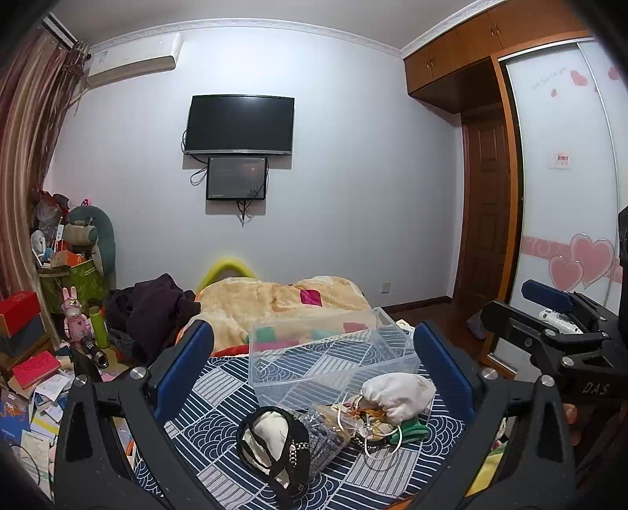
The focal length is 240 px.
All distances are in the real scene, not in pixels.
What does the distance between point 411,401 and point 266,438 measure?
177mm

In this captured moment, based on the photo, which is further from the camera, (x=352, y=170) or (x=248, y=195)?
(x=352, y=170)

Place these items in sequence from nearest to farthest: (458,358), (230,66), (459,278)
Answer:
(458,358)
(230,66)
(459,278)

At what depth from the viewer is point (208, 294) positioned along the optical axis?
0.868 metres

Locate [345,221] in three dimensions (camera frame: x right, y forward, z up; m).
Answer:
(0.235, 1.776, 0.242)

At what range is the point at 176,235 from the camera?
1.432 m

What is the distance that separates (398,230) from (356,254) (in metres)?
0.430

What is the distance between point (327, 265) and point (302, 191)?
0.571m

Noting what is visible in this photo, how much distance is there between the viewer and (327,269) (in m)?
1.806

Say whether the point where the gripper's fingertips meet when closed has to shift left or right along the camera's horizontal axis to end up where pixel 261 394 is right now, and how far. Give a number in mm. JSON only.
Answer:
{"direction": "left", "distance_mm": 70}

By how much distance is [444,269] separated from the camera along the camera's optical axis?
2199 millimetres

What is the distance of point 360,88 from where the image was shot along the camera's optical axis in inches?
63.14

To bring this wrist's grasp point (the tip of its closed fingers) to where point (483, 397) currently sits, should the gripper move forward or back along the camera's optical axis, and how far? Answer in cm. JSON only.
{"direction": "back", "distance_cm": 7.2}

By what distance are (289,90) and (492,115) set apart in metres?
1.815

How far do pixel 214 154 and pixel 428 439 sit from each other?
65.06 inches

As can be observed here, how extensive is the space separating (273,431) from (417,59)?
8.231 feet

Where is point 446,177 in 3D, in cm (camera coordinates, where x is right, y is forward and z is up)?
(127.8, 200.3, 73.6)

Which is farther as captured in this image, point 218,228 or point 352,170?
point 352,170

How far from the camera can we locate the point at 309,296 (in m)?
0.912

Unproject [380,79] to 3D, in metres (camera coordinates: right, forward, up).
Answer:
(0.573, 1.635, 1.510)

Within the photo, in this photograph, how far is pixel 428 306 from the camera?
2174 millimetres

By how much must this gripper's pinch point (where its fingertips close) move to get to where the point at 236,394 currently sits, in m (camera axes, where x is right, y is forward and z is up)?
(-0.123, 0.193, -0.189)

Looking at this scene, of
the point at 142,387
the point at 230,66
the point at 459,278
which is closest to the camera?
the point at 142,387

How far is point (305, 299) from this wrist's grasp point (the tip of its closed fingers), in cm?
77.7

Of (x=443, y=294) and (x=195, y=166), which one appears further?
(x=443, y=294)

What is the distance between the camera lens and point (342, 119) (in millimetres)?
1615

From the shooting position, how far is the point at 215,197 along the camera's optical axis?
140.6cm
